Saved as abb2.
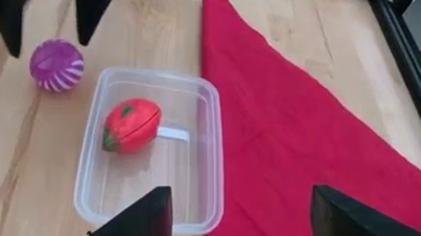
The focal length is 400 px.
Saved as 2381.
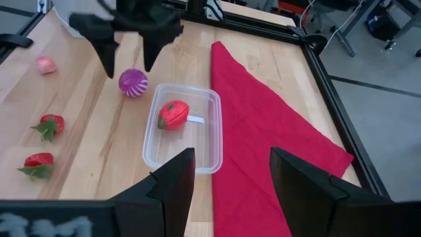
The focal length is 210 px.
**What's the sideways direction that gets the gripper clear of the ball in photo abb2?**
Right.

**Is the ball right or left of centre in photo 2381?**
Left.

